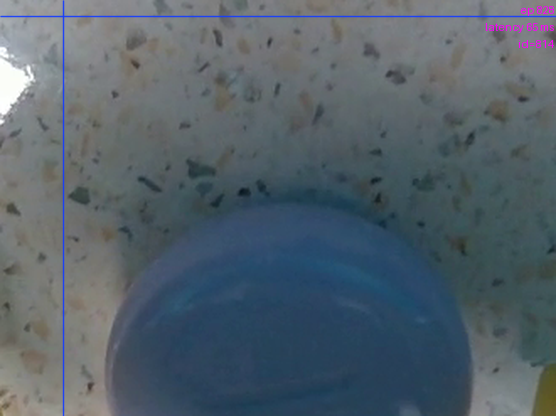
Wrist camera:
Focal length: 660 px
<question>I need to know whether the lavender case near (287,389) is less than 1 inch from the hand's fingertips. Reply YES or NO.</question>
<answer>YES</answer>
